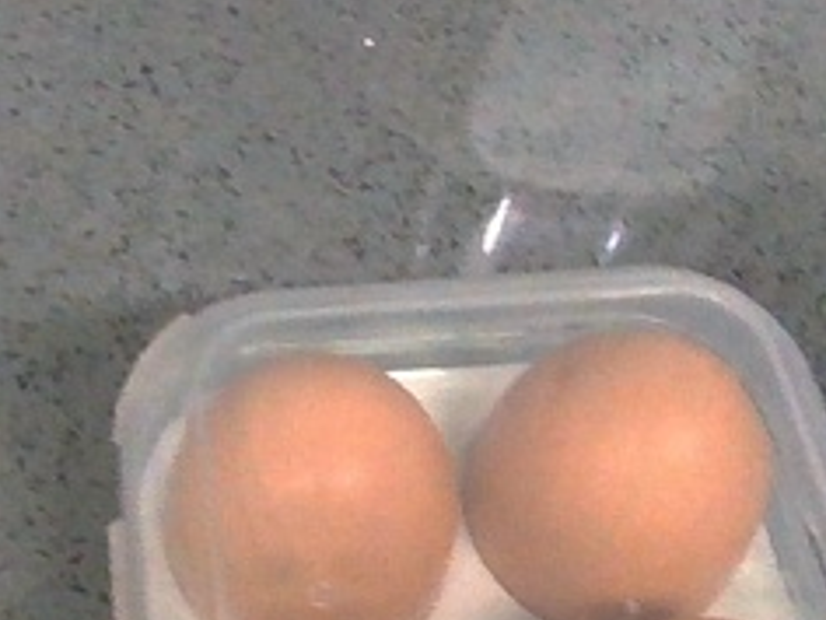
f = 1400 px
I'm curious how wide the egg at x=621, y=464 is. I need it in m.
0.039m
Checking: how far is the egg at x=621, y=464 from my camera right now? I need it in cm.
19.2cm
